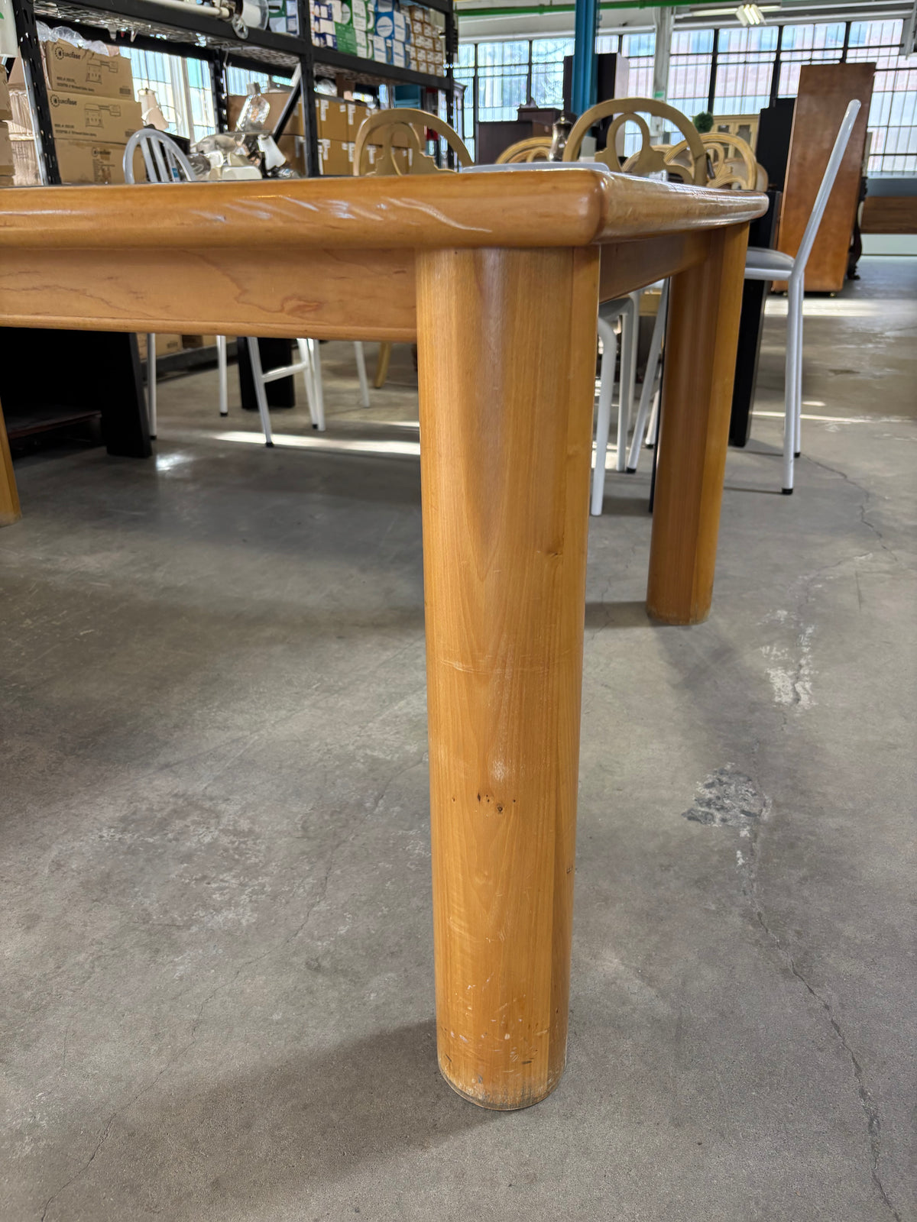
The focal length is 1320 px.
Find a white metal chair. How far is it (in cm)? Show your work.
Position in the image: (796, 290)
Edge pixels: (785, 492), (855, 99)
Apparent size = √((855 - 785)² + (492 - 99)²) = 399 px
Actual size ≈ 86.0 cm
Distance = focal length · actual size / apparent size = 1320 · 86.0 / 399 = 284.5 cm
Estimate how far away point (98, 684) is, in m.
2.178
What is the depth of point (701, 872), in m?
1.829
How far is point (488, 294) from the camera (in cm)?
142.7
